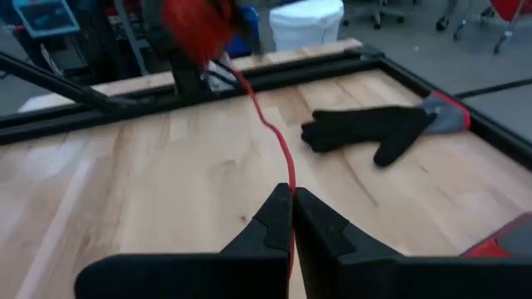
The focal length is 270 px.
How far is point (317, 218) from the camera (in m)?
0.076
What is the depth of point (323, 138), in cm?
35.3
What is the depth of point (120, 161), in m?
0.381
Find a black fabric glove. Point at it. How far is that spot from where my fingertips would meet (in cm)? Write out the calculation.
Where the fingertips would meet: at (293, 196), depth ≈ 10.9 cm
Black fabric glove: at (391, 124), depth ≈ 36.2 cm
Ahead = object depth − fingertip depth = 36.2 − 10.9 = 25.3 cm
Right of the fingertips ≈ 15.6 cm
Down from the fingertips ≈ -5.3 cm
Distance = √(ahead² + right² + down²) = √(25.3² + 15.6² + (-5.3)²) = 30.2 cm
